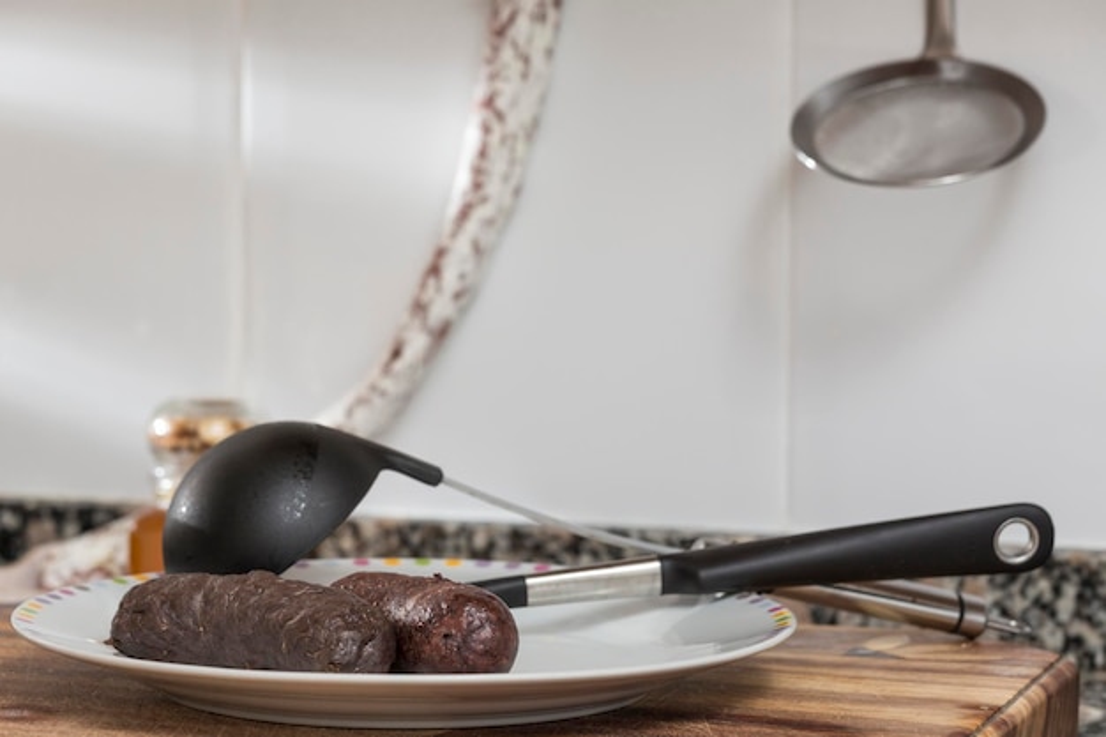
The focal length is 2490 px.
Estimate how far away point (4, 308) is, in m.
1.60
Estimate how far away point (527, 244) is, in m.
1.37
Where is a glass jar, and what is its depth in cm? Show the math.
Location: (175, 460)
Edge pixels: (131, 571), (211, 398)
Size in pixels = √((211 - 131)² + (571 - 398)²) = 191 px
Real size ≈ 9.4 cm
Depth = focal length × real size / size in pixels = 2490 × 9.4 / 191 = 122.5 cm
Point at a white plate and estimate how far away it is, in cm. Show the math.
Location: (532, 691)
Edge pixels: (29, 638), (792, 628)
Size in pixels = √((792 - 29)² + (638 - 628)²) = 763 px
Real size ≈ 24.8 cm
Depth = focal length × real size / size in pixels = 2490 × 24.8 / 763 = 80.9 cm
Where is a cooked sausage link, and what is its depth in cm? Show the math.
Location: (253, 624)
Edge pixels: (115, 614), (394, 635)
Size in pixels = √((394 - 115)² + (635 - 614)²) = 280 px
Real size ≈ 8.9 cm
Depth = focal length × real size / size in pixels = 2490 × 8.9 / 280 = 79.1 cm
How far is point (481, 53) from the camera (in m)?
1.39
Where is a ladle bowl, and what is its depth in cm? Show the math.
Location: (272, 497)
Edge pixels: (163, 539), (431, 465)
Size in pixels = √((431 - 163)² + (539 - 465)²) = 278 px
Real size ≈ 10.3 cm
Depth = focal length × real size / size in pixels = 2490 × 10.3 / 278 = 92.3 cm
